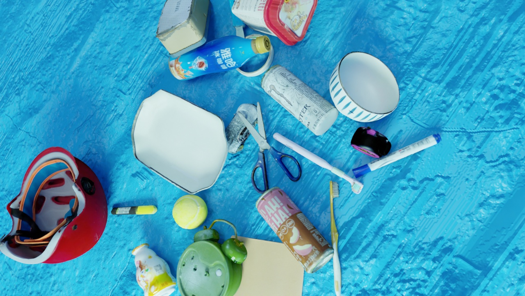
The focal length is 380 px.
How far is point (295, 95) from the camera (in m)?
0.646
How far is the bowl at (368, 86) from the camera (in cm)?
62.0
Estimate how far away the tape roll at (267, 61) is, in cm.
75.5
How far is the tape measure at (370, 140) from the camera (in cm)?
61.2
